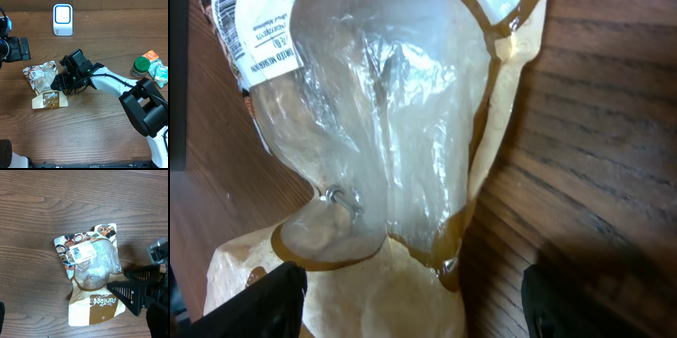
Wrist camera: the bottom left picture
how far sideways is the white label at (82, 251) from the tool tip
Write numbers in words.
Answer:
right sixteen millimetres
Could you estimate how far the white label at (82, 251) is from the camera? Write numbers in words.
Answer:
three hundred sixteen millimetres
